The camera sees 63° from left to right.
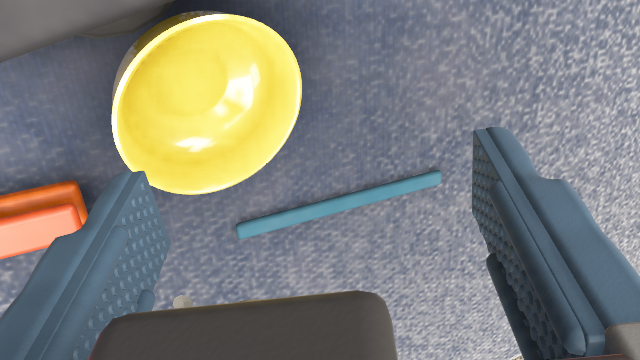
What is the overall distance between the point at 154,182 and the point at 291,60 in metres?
0.07

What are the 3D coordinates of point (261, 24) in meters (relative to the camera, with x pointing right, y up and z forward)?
(-0.022, 0.059, 0.200)

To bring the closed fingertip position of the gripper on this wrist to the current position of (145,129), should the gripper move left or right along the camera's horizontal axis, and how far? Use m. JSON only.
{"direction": "left", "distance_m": 0.072}

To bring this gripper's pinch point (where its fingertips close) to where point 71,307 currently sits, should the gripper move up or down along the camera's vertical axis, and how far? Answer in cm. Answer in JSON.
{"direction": "down", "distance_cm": 2.3}

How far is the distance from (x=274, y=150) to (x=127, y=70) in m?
0.08

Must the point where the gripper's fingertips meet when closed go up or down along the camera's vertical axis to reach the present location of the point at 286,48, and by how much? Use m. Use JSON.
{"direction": "up", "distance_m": 0.056}

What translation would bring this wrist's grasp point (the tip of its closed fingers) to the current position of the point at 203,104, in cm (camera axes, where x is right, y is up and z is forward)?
(-5.1, 3.7, 8.2)

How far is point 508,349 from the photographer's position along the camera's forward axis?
1.469ft

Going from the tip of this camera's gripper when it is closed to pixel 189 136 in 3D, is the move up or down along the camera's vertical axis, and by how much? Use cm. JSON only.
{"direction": "up", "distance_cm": 2.3}

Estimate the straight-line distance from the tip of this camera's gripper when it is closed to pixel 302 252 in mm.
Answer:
159

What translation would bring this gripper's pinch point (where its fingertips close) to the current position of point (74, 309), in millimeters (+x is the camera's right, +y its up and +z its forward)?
(-48, -24, -51)

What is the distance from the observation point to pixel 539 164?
1.179 feet

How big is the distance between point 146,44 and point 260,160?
3.01 inches

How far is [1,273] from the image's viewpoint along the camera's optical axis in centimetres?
24.6

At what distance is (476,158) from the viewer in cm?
14.7

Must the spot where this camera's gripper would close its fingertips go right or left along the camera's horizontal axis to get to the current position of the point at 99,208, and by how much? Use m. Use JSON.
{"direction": "left", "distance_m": 0.055}

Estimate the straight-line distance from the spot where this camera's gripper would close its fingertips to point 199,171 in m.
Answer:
0.09

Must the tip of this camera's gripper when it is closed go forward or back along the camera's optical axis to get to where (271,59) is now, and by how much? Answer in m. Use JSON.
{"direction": "forward", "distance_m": 0.069}

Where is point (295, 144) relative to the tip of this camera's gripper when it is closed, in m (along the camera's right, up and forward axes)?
(-0.010, 0.022, 0.119)

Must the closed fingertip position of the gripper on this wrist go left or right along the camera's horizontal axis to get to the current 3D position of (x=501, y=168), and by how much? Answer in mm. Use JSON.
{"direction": "right", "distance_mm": 47}
